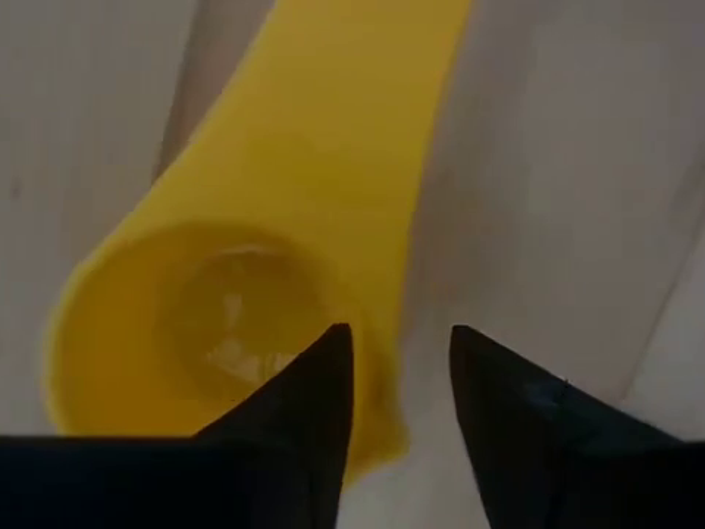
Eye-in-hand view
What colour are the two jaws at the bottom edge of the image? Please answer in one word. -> Black
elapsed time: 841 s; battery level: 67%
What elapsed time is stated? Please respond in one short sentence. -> The elapsed time is 841 s.
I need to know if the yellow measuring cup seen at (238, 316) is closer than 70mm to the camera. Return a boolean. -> false
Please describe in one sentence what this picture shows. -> A yellow scoop-like object with a rounded hollow lies on a pale surface, with two dark gripper jaws in the foreground.
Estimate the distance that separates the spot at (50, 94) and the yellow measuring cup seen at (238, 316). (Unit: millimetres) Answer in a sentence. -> I get 66mm.
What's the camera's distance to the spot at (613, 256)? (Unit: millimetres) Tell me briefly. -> About 128mm.
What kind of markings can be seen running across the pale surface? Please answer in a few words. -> Thin, straight dark seams
